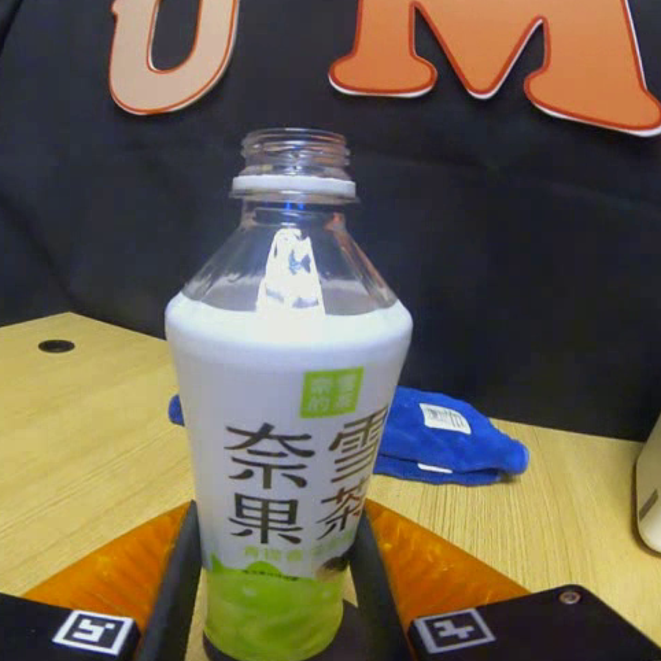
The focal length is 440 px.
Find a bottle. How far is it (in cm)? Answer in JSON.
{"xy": [288, 324], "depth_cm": 8.5}
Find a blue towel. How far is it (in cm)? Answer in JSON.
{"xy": [447, 447], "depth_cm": 35.5}
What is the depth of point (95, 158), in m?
0.619
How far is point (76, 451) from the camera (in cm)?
34.8
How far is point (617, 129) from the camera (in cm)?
27.7
